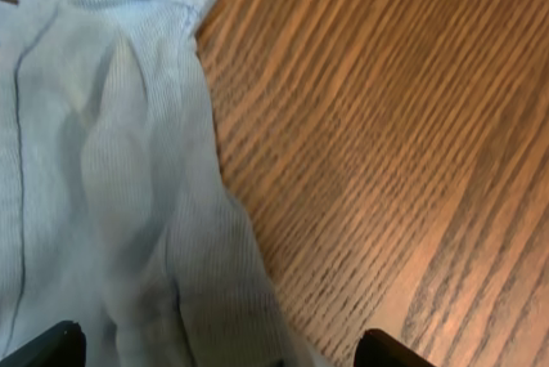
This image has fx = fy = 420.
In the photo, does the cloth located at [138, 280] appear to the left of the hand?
Yes.
